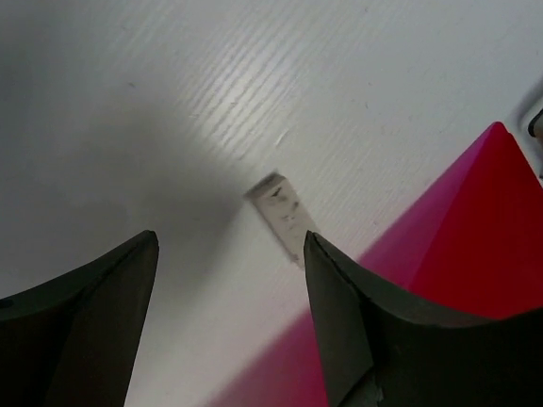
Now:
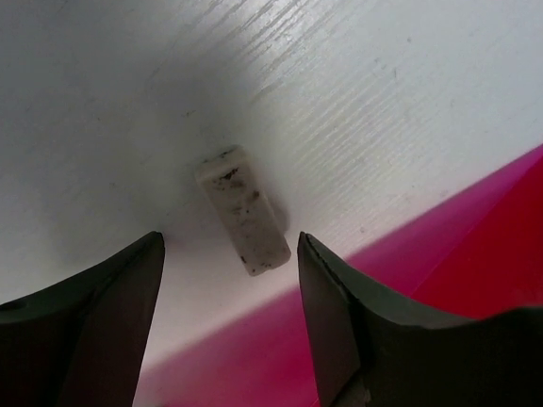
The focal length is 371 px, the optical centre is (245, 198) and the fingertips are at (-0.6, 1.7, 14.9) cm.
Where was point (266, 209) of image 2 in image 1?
[306, 214]
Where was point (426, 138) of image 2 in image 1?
[400, 144]
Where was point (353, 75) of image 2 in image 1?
[340, 113]
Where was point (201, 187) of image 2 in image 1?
[258, 206]
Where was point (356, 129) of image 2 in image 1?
[352, 147]
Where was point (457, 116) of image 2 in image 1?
[417, 125]
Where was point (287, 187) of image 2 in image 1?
[315, 197]
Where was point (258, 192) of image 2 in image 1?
[298, 202]
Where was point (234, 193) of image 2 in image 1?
[281, 205]
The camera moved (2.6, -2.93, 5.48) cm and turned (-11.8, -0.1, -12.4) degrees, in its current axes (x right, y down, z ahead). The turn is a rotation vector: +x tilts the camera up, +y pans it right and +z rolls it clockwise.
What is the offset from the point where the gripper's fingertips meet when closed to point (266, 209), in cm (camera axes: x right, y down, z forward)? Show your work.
In image 1: (306, 214)
Lens distortion: small
Without the rotation = (306, 214) rotated by (11.8, 0.1, 12.4) degrees = (311, 151)
Disparity in y = 151 - 209 = -58 px
Pixels from centre = 151 - 198 = -47 px
Depth = (focal length · move down - pixels from centre · move ahead) / disparity = (371 · (-2.93) - (-47) · 5.48) / (-58) = (-1087.03 - (-257.56)) / (-58) = -829.47 / (-58) = 14.3 cm
Right of the camera = (x - centre x) · depth / focal length = (266 - 245) · 14.3 / 371 = 0.8 cm
Down from the camera = (y - centre y) · depth / focal length = (209 - 198) · 14.3 / 371 = 0.4 cm
Offset = (right, down, depth) - fingertips = (0.8, 0.4, 14.3) - (-0.6, 1.7, 14.9) = (1.4, -1.3, -0.6) cm
Is that point where the fingertips would close? maybe
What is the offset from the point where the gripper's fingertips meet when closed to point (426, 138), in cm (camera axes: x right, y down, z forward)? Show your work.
In image 1: (400, 144)
Lens distortion: small
Without the rotation = (400, 144) rotated by (11.8, 0.1, 12.4) degrees = (424, 100)
Disparity in y = 100 - 138 = -38 px
Pixels from centre = 100 - 198 = -98 px
Depth = (focal length · move down - pixels from centre · move ahead) / disparity = (371 · (-2.93) - (-98) · 5.48) / (-38) = (-1087.03 - (-537.04)) / (-38) = -549.99 / (-38) = 14.5 cm
Right of the camera = (x - centre x) · depth / focal length = (426 - 245) · 14.5 / 371 = 7.1 cm
Down from the camera = (y - centre y) · depth / focal length = (138 - 198) · 14.5 / 371 = -2.3 cm
Offset = (right, down, depth) - fingertips = (7.1, -2.3, 14.5) - (-0.6, 1.7, 14.9) = (7.7, -4.0, -0.4) cm
Is that point where the fingertips would close? no
